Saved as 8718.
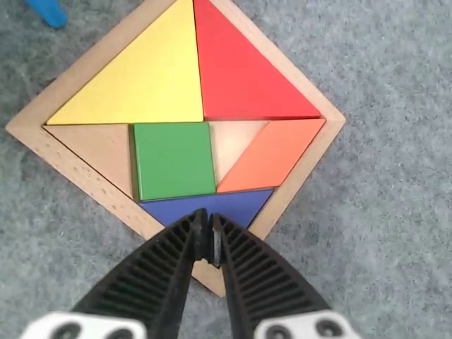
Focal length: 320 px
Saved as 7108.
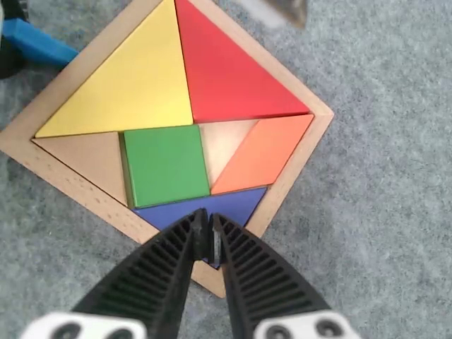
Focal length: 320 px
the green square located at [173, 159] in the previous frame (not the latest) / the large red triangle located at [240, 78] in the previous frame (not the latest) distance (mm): 56
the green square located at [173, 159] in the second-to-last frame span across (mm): 36
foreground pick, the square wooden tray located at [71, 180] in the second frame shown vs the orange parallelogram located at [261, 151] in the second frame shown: square wooden tray
